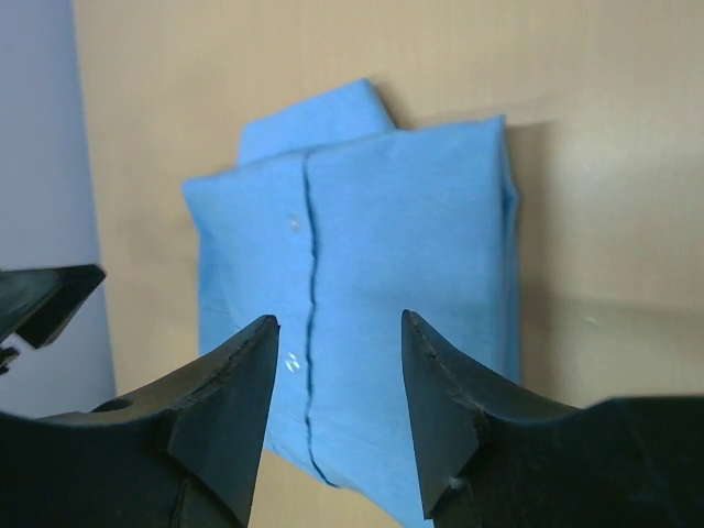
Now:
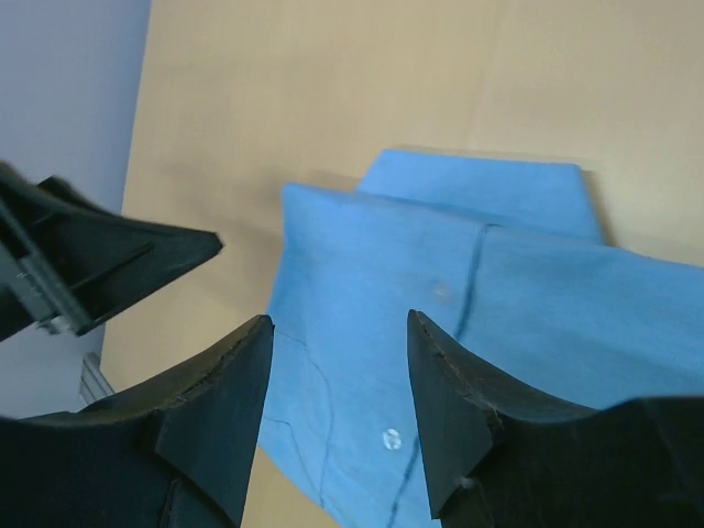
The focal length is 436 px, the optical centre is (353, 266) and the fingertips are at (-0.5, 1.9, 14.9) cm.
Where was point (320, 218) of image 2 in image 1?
[211, 199]
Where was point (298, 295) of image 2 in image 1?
[217, 274]
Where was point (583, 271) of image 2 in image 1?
[377, 159]
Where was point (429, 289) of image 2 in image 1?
[287, 224]
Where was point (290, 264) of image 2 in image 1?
[207, 251]
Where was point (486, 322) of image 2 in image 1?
[331, 233]
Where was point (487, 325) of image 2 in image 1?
[330, 234]
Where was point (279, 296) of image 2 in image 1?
[206, 282]
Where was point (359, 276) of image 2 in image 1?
[246, 237]
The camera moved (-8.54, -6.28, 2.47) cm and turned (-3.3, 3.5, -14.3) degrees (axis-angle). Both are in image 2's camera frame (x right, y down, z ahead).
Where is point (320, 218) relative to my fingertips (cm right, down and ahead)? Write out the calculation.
In image 1: (211, 199)
Lens distortion: small
With the camera's turn undone = (211, 199) rotated by (3.3, -3.5, 14.3) degrees = (204, 134)
Disparity in x = 204 - 320 = -116 px
Pixels from centre = 204 - 353 = -149 px
Depth = (focal length * move right - pixels from centre * move ahead) / disparity = (436 * (-8.54) - (-149) * 2.47) / (-116) = (-3723.44 - (-368.03)) / (-116) = -3355.41 / (-116) = 28.9 cm
Right of the camera = (x - centre x) * depth / focal length = (320 - 353) * 28.9 / 436 = -2.2 cm
Down from the camera = (y - centre y) * depth / focal length = (218 - 266) * 28.9 / 436 = -3.2 cm
Offset = (right, down, depth) - fingertips = (-2.2, -3.2, 28.9) - (-0.5, 1.9, 14.9) = (-1.7, -5.1, 14.0) cm
Between the fingers? no
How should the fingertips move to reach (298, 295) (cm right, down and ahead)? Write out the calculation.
In image 1: (217, 274)
Lens distortion: small
With the camera's turn undone = (217, 274) rotated by (3.3, -3.5, 14.3) degrees = (192, 211)
Disparity in x = 192 - 298 = -106 px
Pixels from centre = 192 - 353 = -161 px
Depth = (focal length * move right - pixels from centre * move ahead) / disparity = (436 * (-8.54) - (-161) * 2.47) / (-106) = (-3723.44 - (-397.67)) / (-106) = -3325.77 / (-106) = 31.4 cm
Right of the camera = (x - centre x) * depth / focal length = (298 - 353) * 31.4 / 436 = -4.0 cm
Down from the camera = (y - centre y) * depth / focal length = (295 - 266) * 31.4 / 436 = 2.1 cm
Offset = (right, down, depth) - fingertips = (-4.0, 2.1, 31.4) - (-0.5, 1.9, 14.9) = (-3.5, 0.2, 16.5) cm
Between the fingers? no
